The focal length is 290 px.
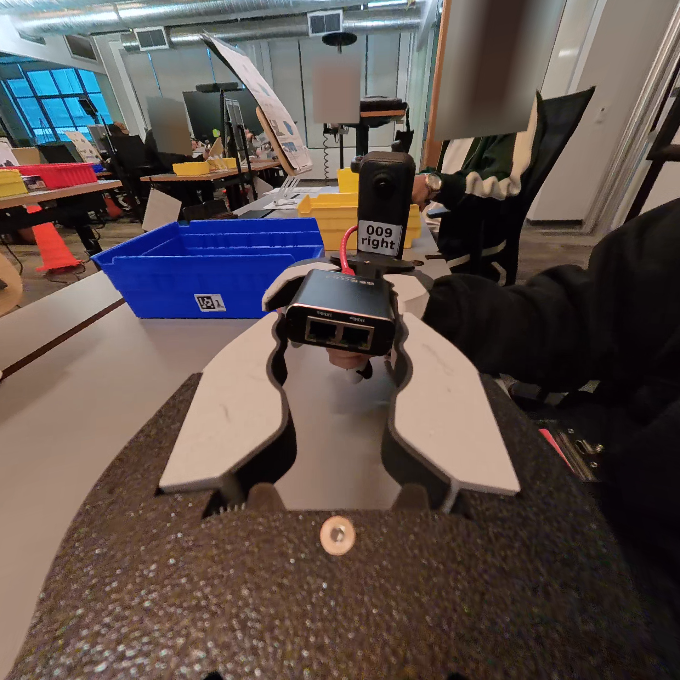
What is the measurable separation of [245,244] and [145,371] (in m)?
0.321

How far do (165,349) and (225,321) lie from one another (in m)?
0.089

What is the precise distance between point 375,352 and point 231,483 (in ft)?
0.297

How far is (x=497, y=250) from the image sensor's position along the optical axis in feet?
3.557

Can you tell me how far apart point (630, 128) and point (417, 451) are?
419.3 centimetres

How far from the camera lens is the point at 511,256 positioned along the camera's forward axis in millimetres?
1116

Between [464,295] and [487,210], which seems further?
[487,210]

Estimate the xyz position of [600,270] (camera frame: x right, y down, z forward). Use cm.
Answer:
(29.1, -7.8, 31.9)

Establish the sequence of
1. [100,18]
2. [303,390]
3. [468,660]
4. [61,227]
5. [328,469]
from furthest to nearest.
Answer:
[100,18], [61,227], [303,390], [328,469], [468,660]

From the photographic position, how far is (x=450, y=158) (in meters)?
1.082

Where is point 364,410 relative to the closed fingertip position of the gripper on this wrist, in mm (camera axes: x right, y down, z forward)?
(24, 81, 140)

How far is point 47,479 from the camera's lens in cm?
23.6

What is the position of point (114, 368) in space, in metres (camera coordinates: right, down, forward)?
(-0.279, 0.035, 0.352)

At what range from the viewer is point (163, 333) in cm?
41.5

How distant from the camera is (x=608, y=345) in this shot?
315 millimetres

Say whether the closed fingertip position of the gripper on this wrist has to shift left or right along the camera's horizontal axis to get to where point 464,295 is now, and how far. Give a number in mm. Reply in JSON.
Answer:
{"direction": "right", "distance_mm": 139}

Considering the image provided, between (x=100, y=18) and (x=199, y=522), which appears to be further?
(x=100, y=18)

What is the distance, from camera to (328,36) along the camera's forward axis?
3562mm

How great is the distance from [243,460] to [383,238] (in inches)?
9.47

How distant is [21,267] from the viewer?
9.281 ft

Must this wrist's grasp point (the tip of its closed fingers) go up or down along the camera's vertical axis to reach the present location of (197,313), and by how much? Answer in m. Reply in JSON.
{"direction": "up", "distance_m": 0.030}

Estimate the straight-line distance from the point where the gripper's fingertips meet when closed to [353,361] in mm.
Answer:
116

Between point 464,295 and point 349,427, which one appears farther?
point 464,295

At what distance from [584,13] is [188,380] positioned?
15.997 feet

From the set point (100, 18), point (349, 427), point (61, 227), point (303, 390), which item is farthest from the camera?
point (100, 18)

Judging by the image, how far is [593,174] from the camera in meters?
3.038

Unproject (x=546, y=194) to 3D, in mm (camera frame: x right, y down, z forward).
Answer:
(2348, -1659, 3247)
